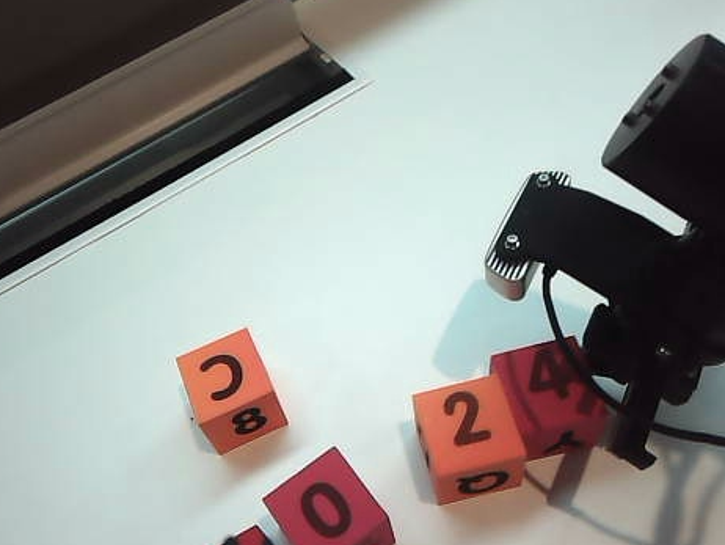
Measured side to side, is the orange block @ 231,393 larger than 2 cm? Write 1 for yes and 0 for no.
1

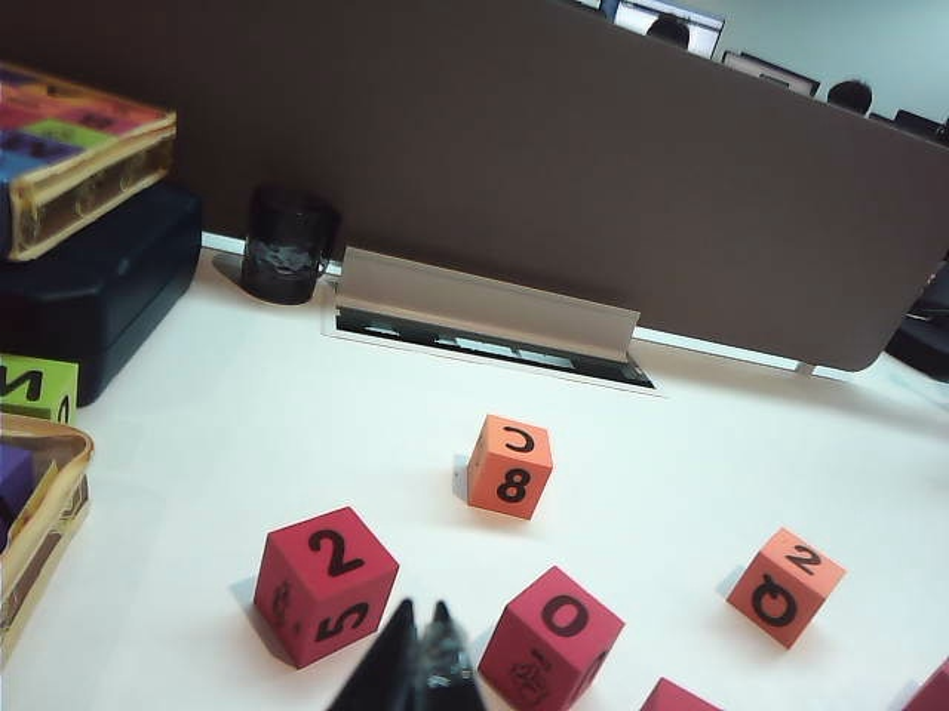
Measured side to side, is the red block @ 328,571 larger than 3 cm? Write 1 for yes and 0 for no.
1

